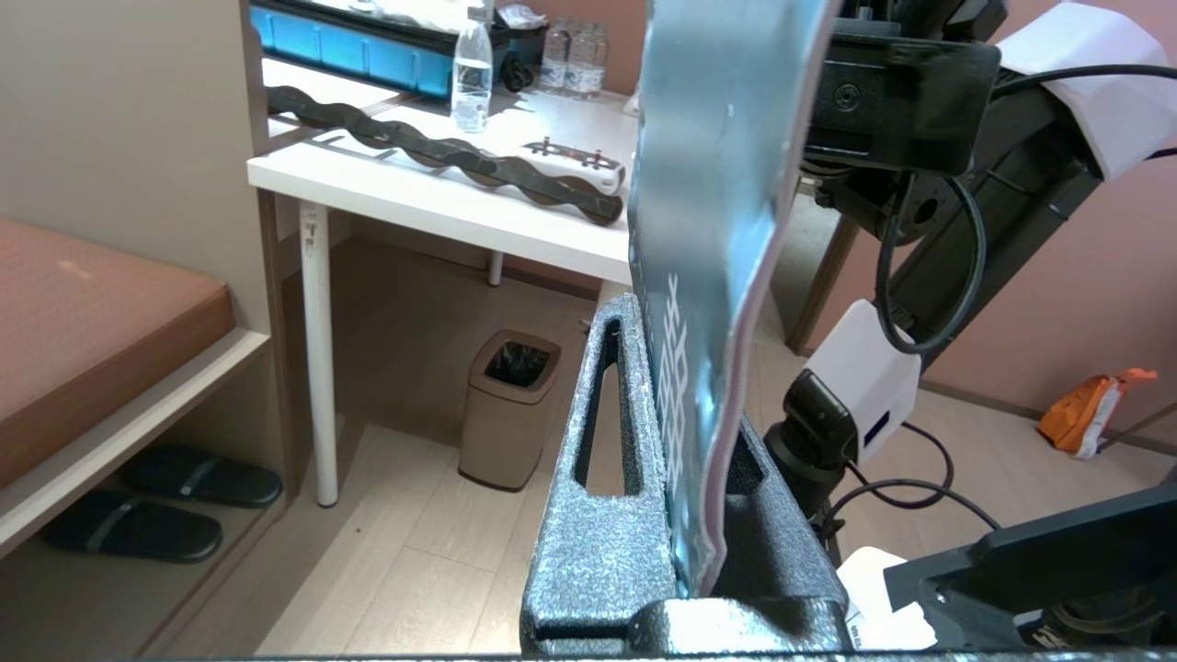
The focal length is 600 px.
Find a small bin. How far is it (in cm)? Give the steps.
Location: (512, 369)
Edges: (493, 484), (520, 332)
Size in the image = √((520 - 493)² + (484 - 332)²) = 154 px
Real size ≈ 34.6 cm
Depth = focal length × real size / size in the image = 600 × 34.6 / 154 = 134.8 cm
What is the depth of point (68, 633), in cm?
86.4
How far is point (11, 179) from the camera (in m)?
0.892
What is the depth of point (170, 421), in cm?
79.8
